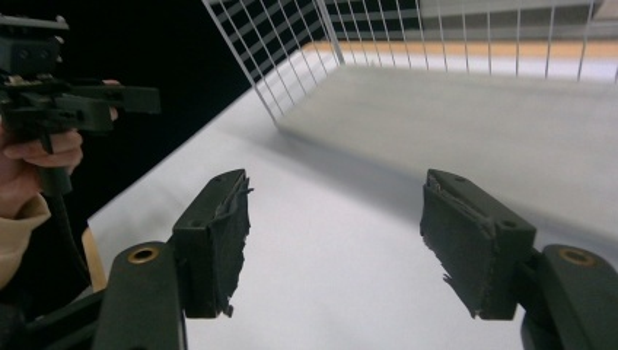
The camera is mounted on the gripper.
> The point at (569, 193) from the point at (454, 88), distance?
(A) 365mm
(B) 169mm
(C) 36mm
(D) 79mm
B
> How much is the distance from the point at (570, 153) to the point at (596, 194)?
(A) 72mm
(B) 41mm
B
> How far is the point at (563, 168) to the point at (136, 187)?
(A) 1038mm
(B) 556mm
B
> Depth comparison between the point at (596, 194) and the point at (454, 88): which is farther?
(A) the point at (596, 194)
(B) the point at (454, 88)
B
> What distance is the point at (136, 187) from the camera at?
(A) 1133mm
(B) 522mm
B
